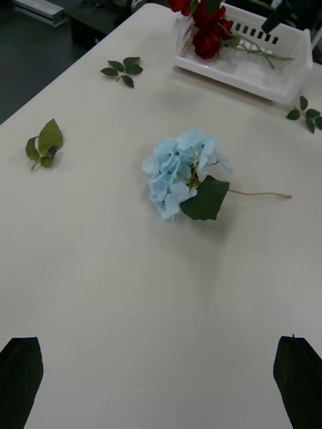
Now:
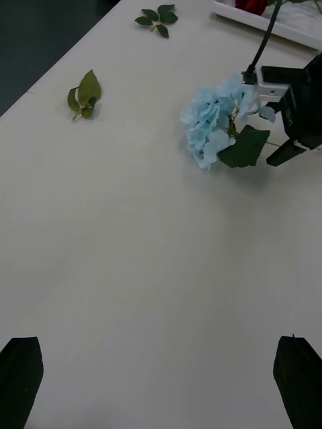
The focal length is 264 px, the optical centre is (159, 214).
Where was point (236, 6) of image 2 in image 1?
[197, 61]
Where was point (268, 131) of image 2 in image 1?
[228, 183]
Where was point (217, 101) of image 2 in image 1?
[177, 153]
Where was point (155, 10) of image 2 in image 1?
[121, 62]
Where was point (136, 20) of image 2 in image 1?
[102, 71]
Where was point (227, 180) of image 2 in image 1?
[191, 230]
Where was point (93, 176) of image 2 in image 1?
[50, 230]
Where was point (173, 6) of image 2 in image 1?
[138, 58]
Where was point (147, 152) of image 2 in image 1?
[109, 202]
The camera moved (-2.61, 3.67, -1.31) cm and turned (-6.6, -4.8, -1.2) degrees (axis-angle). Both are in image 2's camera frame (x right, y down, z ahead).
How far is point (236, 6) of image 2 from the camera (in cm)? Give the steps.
Match in image 1: (197, 61)
Lens distortion: too large to triangulate
Depth by eye ≈ 70.5 cm
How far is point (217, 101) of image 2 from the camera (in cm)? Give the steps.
Match in image 1: (177, 153)
Lens distortion: small
Without the rotation = (177, 153) rotated by (6.6, 4.8, 1.2) degrees = (202, 120)
Shift in y = 120 − 101 = 19 px
Pixels from centre = 120 − 214 = -94 px
Depth = (focal length × move down − pixels from centre × move ahead) ÷ shift = (264 × 3.67 − (-94) × (-1.31)) ÷ 19 = (968.88 − 123.14) ÷ 19 = 845.74 ÷ 19 = 44.5 cm
